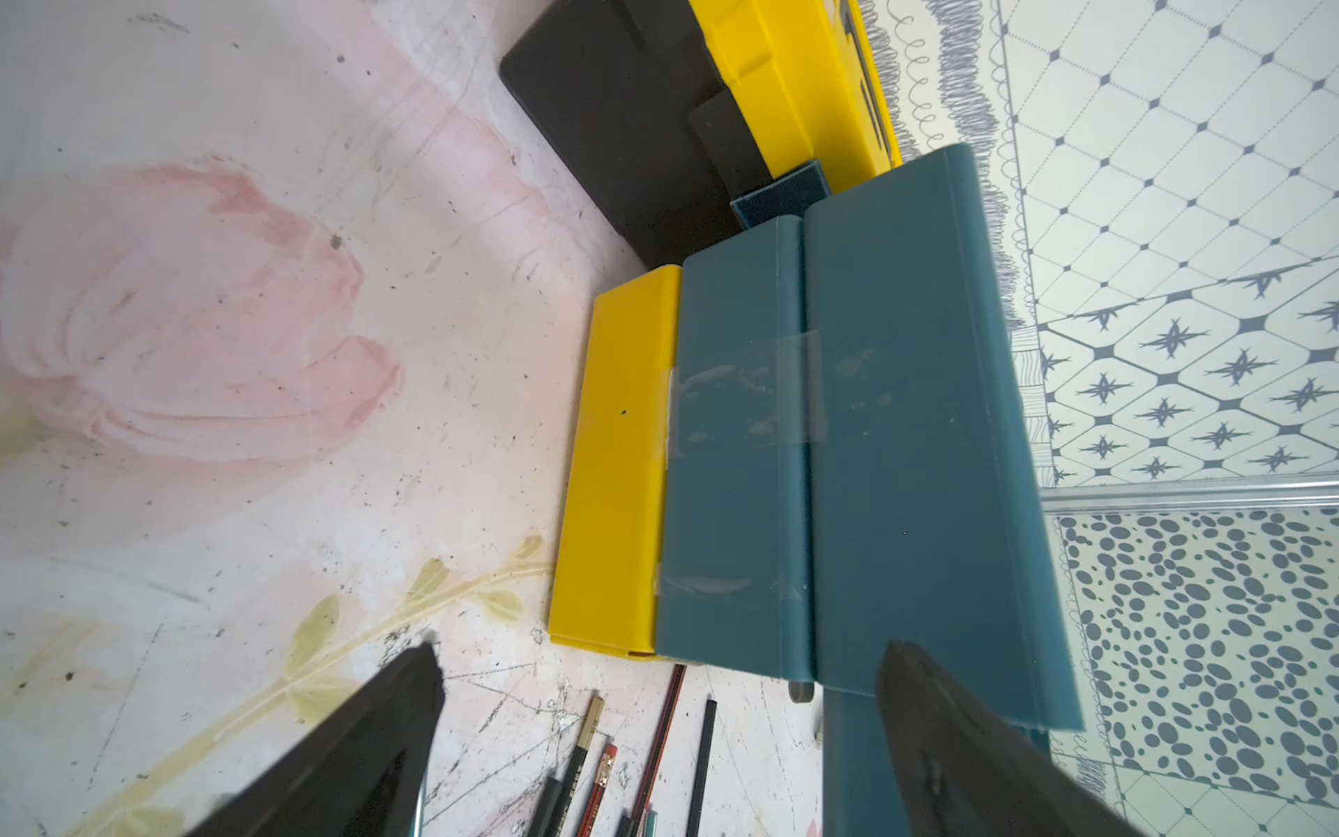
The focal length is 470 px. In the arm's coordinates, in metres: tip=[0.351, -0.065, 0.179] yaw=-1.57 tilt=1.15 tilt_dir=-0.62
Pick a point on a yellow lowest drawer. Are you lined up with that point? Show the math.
Yellow lowest drawer: pixel (602, 614)
Spot straight below the gripper: (342, 639)
Error right in the picture ~ 0.098 m
Error up in the picture ~ 0.007 m
Picture right, in the arm's axes = (cos(yaw), sin(yaw)) = (cos(-1.57), sin(-1.57)) = (0.001, -1.000)
Picture up, in the arm's axes = (-sin(yaw), cos(yaw)) = (1.000, 0.001)
Move = error right * picture right + error up * picture up = 0.098 * (0.001, -1.000) + 0.007 * (1.000, 0.001) = (0.007, -0.098) m
New position = tip + move = (0.351, -0.065) + (0.007, -0.098) = (0.358, -0.163) m
Distance to move = sqrt(0.007**2 + (-0.098)**2) = 0.098 m
Lined up (within 0.02 m)? 0.098 >= 0.02, so no
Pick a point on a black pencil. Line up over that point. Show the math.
Black pencil: pixel (708, 719)
Spot straight below the gripper: (342, 639)
Error right in the picture ~ 0.272 m
Error up in the picture ~ -0.068 m
Picture right, in the arm's axes = (cos(yaw), sin(yaw)) = (cos(-1.57), sin(-1.57)) = (0.001, -1.000)
Picture up, in the arm's axes = (-sin(yaw), cos(yaw)) = (1.000, 0.001)
Move = error right * picture right + error up * picture up = 0.272 * (0.001, -1.000) + (-0.068) * (1.000, 0.001) = (-0.068, -0.272) m
New position = tip + move = (0.351, -0.065) + (-0.068, -0.272) = (0.283, -0.337) m
Distance to move = sqrt((-0.068)**2 + (-0.272)**2) = 0.280 m
Lined up before moving (within 0.02 m)? 0.280 >= 0.02, so no
